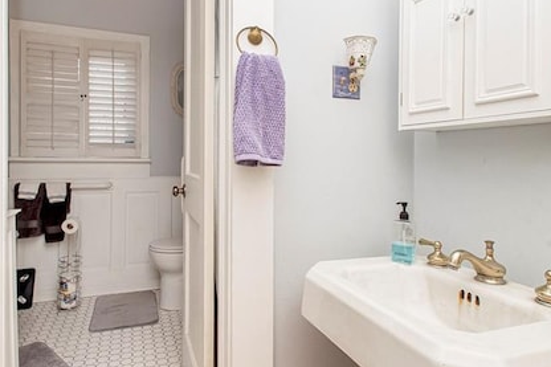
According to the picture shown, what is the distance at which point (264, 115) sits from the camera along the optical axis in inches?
45.2

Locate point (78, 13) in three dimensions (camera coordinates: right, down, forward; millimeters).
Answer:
(-1452, -1253, 2703)

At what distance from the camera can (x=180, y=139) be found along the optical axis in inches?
121

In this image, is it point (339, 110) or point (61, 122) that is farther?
point (61, 122)

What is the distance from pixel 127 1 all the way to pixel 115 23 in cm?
19

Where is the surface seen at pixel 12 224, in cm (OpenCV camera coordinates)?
(-84, 13, 120)

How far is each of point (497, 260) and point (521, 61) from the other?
0.60m

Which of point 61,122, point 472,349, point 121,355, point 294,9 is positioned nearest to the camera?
point 472,349

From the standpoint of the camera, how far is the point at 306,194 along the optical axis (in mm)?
1322

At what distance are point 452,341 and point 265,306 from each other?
2.19 ft

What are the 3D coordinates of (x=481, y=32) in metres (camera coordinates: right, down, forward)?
(0.55, -0.41, 1.02)

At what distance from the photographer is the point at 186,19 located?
6.09ft

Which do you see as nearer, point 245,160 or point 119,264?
point 245,160

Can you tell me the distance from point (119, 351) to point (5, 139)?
4.72 ft

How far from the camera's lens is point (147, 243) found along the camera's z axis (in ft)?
9.78

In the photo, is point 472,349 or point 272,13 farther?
point 272,13

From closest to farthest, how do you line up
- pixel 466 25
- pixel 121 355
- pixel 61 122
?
1. pixel 466 25
2. pixel 121 355
3. pixel 61 122

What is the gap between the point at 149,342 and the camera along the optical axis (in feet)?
7.15

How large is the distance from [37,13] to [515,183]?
305 centimetres

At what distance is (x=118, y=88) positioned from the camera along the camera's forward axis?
9.40 ft

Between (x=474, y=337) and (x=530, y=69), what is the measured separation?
0.63 m

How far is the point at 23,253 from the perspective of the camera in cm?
263

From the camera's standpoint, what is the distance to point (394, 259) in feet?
4.20
